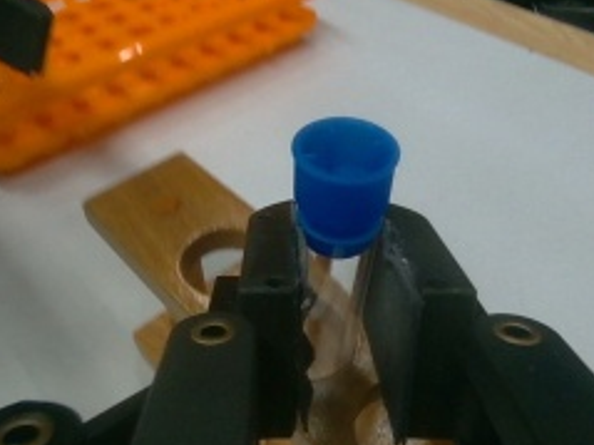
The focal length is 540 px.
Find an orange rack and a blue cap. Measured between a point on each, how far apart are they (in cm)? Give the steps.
Orange rack: pixel (182, 11), depth ≈ 32.2 cm
Blue cap: pixel (344, 150), depth ≈ 7.1 cm
Gap in the image plane ≈ 13.3 cm
Depth gap = 32.2 − 7.1 = 25.1 cm
Straight-line distance = √(gap in the image plane² + depth gap²) = √(13.3² + 25.1²) = 28.4 cm
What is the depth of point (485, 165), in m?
0.292
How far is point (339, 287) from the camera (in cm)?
8.5
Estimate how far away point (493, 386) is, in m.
0.062
